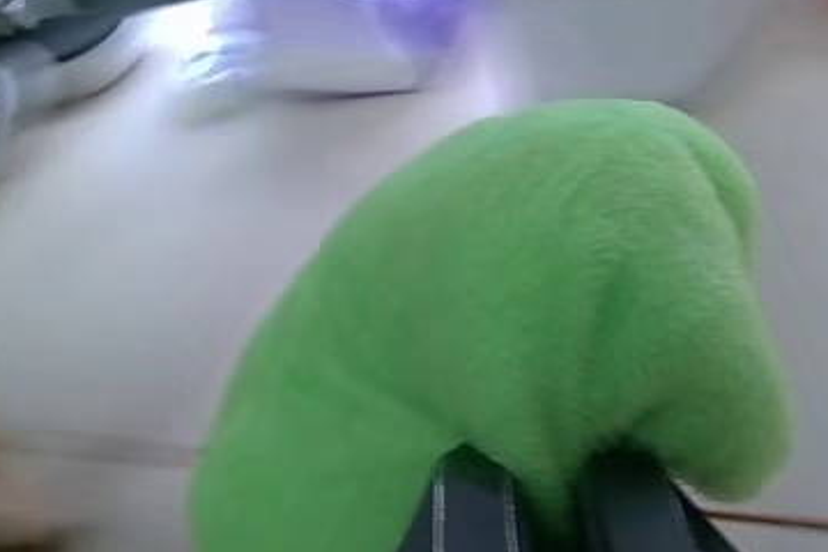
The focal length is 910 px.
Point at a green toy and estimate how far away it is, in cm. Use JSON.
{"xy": [537, 300], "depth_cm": 8.5}
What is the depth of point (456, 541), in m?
0.075
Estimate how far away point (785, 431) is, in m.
0.092
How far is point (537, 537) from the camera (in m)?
0.083
